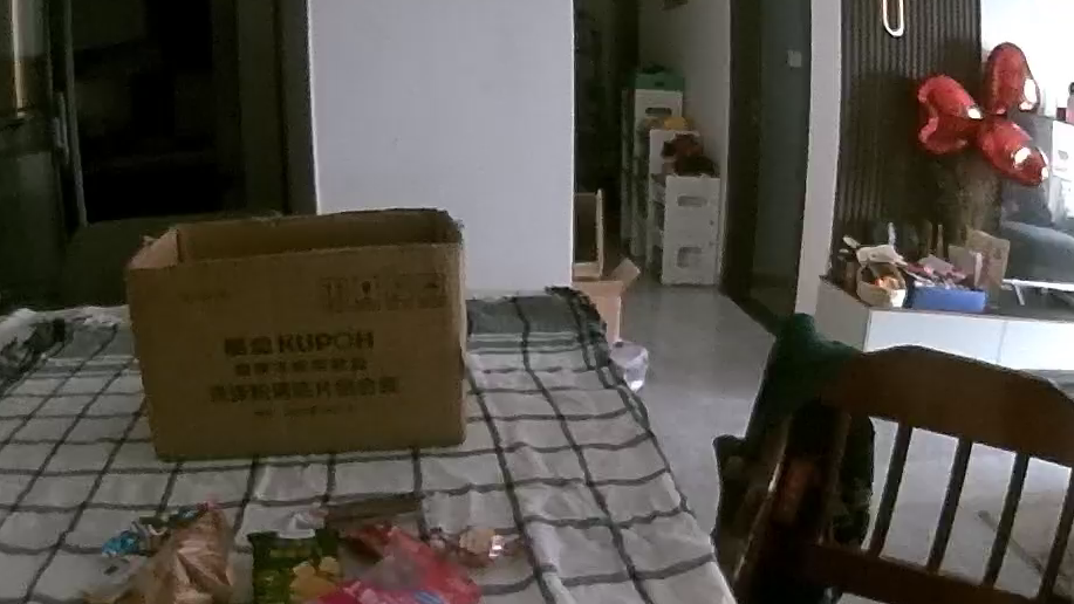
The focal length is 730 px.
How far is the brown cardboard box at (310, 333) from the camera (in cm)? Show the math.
Actual span: about 22.9 cm
Edges: (135, 342), (465, 326)
Apparent span = sqrt((465 - 135)^2 + (342 - 326)^2) = 330 px
Distance = focal length * actual span / apparent span = 730 * 22.9 / 330 = 50.7 cm
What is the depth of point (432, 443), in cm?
52.3
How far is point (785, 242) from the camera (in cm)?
288.4
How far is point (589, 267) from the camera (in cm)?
208.1
